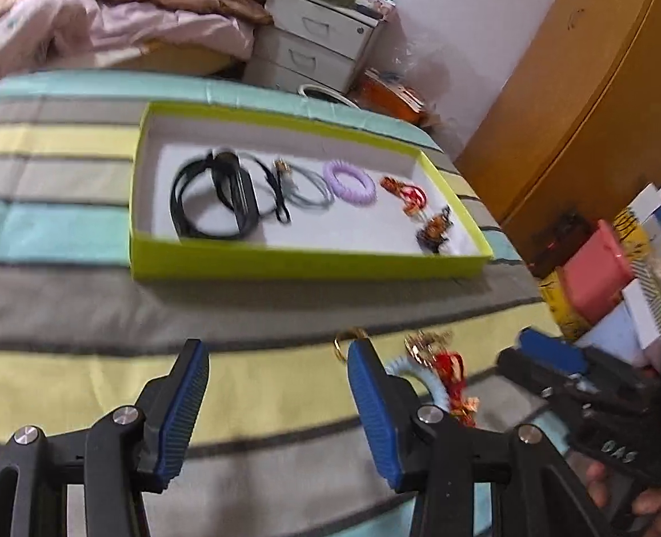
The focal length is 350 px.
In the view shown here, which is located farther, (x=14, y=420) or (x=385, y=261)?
(x=385, y=261)

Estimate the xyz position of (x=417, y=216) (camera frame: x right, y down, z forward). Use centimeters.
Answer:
(8.5, -4.9, 33.0)

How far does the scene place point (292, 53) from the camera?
1.09 metres

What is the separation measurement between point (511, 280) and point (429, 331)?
0.518 feet

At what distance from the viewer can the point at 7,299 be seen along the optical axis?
0.398 feet

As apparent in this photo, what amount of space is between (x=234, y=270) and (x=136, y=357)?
0.235 feet

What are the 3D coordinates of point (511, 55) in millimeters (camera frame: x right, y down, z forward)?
(879, -959, 1250)

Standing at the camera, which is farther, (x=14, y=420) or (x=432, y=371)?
(x=432, y=371)

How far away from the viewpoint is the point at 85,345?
0.439 ft

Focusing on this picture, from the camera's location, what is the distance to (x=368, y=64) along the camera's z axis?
1.40 meters

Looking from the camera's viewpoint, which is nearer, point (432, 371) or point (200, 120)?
point (432, 371)

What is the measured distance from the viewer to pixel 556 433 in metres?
0.23

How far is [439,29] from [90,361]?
5.608 feet

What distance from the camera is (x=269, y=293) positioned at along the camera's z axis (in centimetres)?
20.3

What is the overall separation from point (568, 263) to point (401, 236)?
0.93m

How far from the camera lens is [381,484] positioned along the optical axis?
0.16 metres

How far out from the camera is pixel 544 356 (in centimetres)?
21.4
